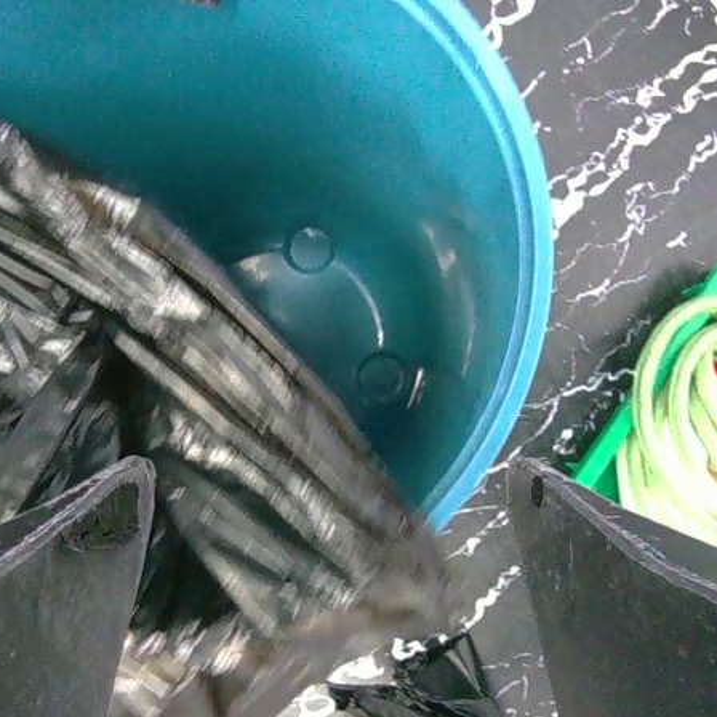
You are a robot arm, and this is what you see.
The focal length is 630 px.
fingertips → the trash bag @ (29, 328) (m): 0.10
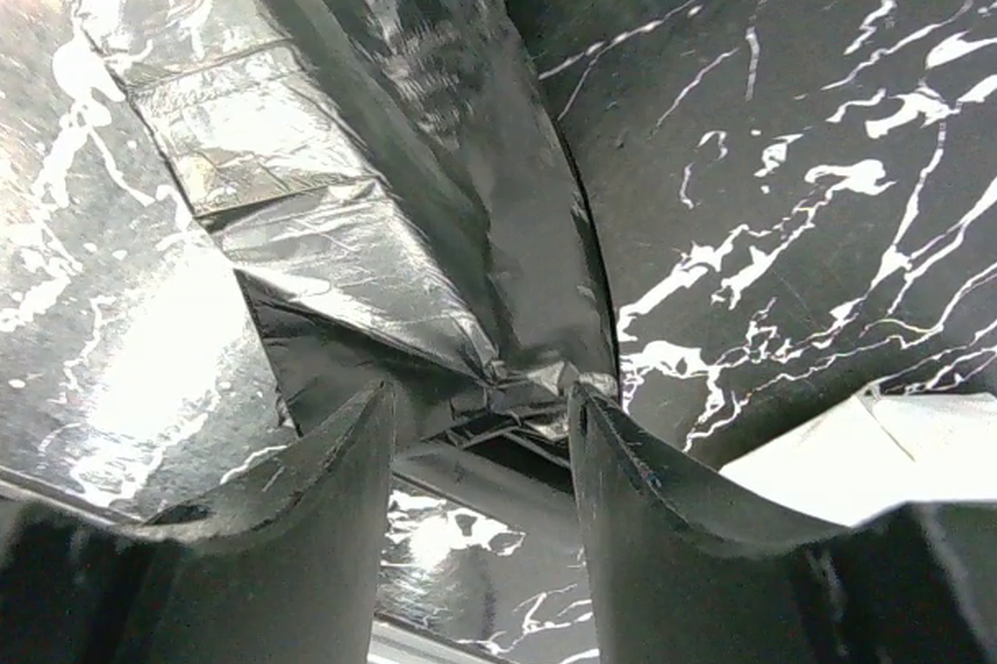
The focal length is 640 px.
fingertips → the black trash bag @ (327, 74) (m): 0.08
